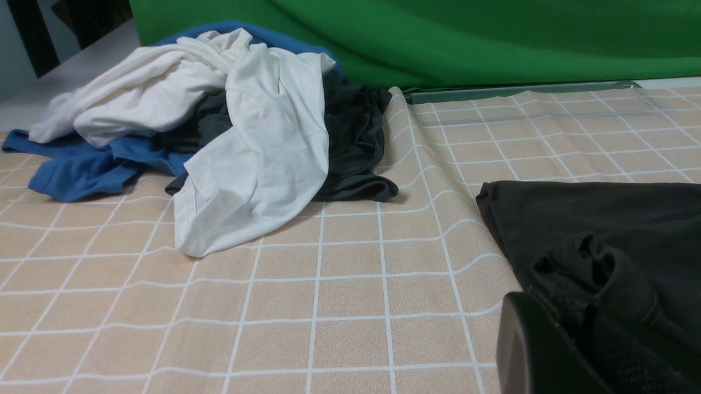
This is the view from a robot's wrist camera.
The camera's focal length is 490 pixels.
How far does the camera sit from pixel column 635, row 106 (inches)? 22.1 in
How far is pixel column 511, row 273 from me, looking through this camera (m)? 0.347 m
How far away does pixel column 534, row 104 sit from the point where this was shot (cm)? 58.1 cm
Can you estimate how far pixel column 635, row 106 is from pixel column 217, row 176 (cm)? 46.5 cm
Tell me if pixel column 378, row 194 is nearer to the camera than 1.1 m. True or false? True
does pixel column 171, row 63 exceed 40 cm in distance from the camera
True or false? True
